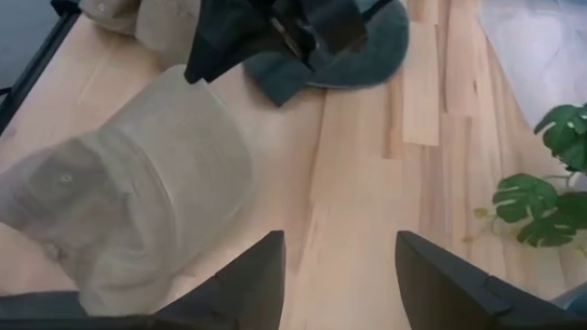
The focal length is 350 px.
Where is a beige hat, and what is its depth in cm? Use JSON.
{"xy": [124, 198], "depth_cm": 25.8}
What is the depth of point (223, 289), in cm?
6.7
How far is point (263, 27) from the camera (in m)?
0.26
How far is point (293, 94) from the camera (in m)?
0.41
